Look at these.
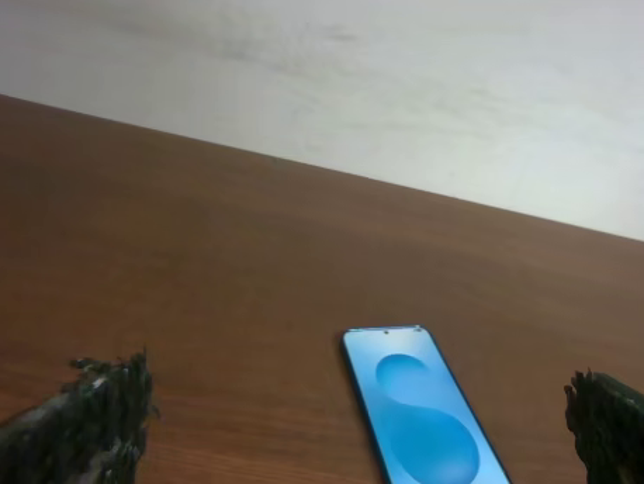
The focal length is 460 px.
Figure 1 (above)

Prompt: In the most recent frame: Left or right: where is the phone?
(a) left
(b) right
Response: b

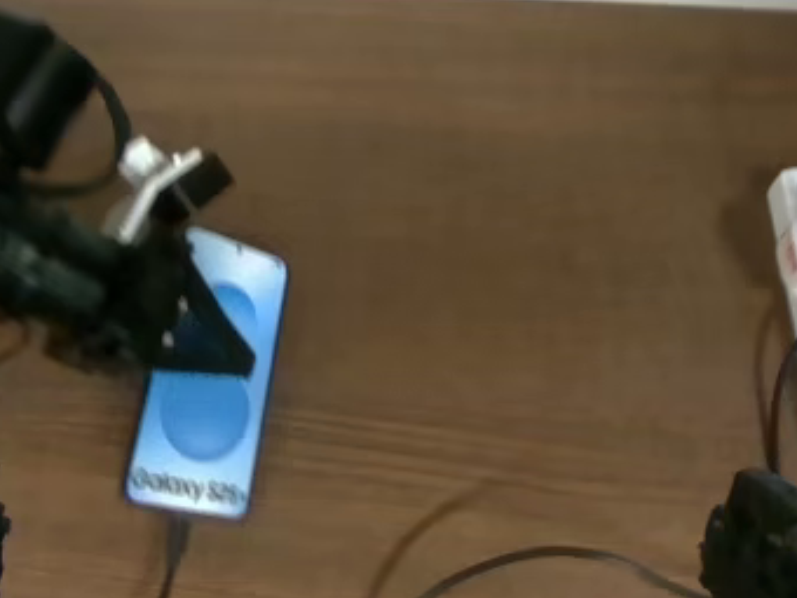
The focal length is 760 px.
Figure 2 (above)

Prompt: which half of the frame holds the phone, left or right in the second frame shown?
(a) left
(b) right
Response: a

